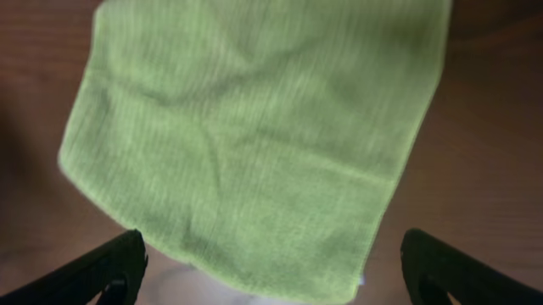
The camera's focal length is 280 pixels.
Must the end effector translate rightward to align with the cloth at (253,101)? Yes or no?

No

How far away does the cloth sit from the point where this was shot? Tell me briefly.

Depth: 0.25 m.

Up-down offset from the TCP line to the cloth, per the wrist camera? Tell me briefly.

About 0.01 m up.

